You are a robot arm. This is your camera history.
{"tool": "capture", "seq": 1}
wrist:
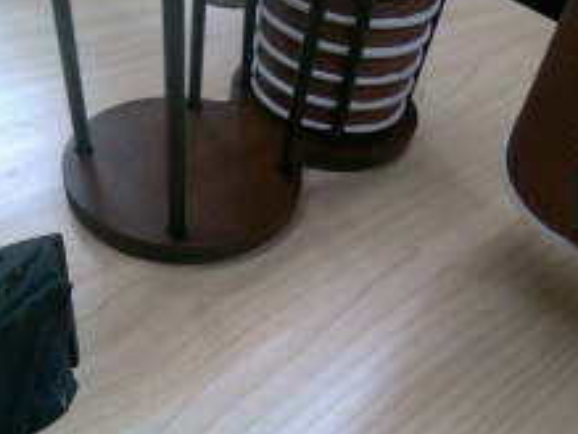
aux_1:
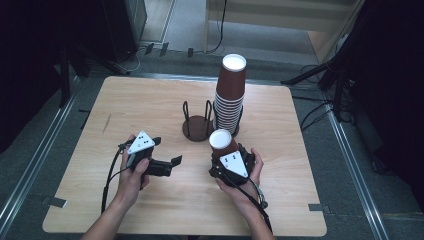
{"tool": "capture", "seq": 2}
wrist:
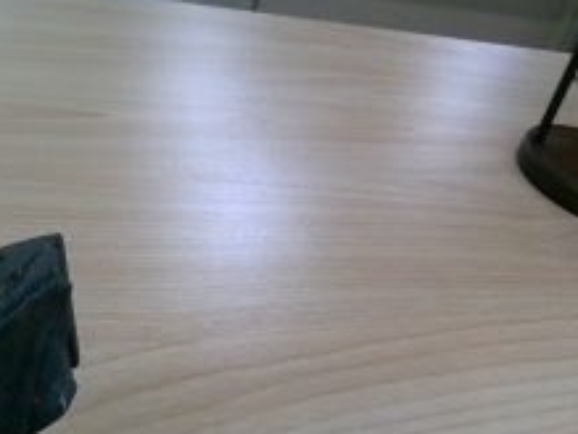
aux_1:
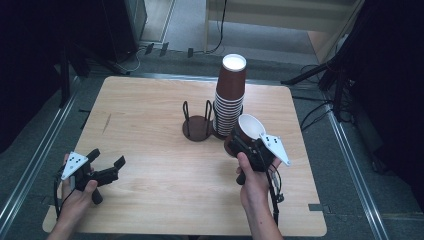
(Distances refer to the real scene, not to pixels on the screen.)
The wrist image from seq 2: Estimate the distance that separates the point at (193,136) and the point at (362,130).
0.099 meters
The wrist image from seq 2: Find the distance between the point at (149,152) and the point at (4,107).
0.071 meters
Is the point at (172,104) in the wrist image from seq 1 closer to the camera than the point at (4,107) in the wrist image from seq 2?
yes
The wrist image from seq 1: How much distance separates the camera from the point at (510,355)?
0.226 meters
